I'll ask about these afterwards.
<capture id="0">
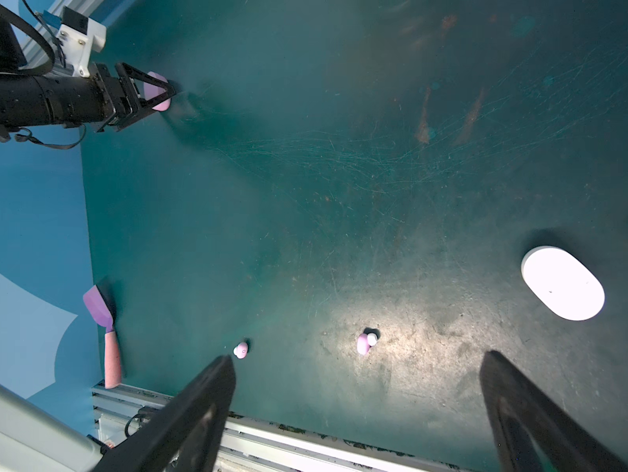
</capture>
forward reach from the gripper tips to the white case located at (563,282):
0.103 meters
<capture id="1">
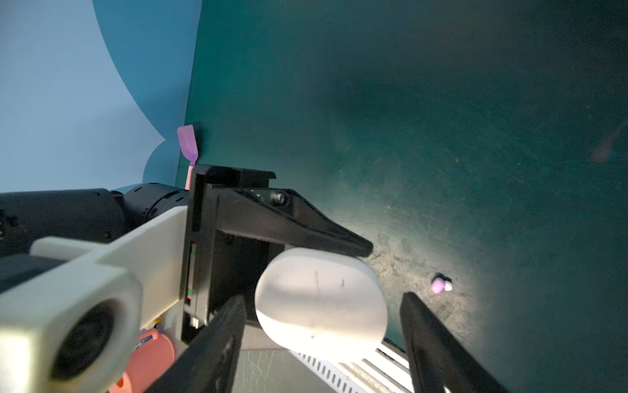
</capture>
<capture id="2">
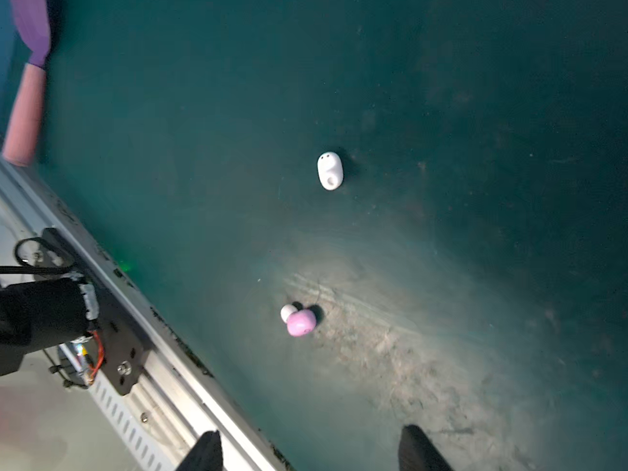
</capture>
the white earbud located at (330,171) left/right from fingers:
right by 0.021 meters
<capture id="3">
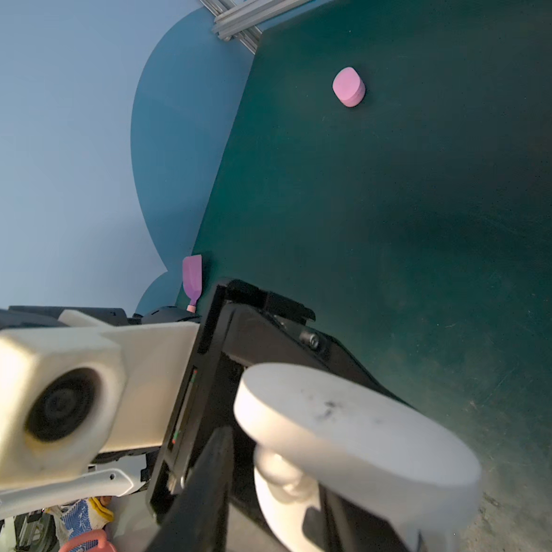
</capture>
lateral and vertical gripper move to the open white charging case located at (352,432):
right by 0.018 meters; up by 0.027 meters
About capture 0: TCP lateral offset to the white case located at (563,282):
right by 0.174 meters
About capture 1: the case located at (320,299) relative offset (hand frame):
right by 0.003 meters; up by 0.000 meters; forward by 0.002 meters
